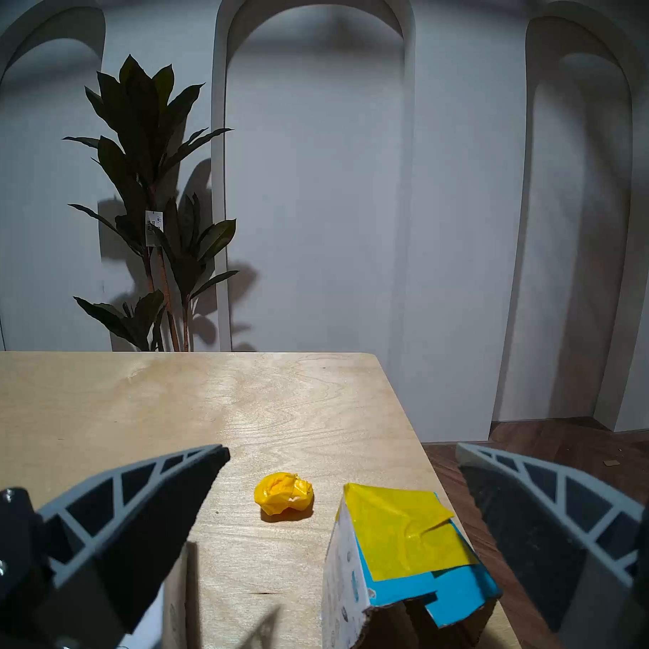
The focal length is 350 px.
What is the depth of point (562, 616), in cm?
6.2
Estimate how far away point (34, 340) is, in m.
1.580
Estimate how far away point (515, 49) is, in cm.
122.7
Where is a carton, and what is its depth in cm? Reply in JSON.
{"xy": [144, 639], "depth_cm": 9.2}
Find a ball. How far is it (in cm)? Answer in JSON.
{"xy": [285, 495], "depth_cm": 20.2}
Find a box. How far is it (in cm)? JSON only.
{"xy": [402, 544], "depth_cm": 11.8}
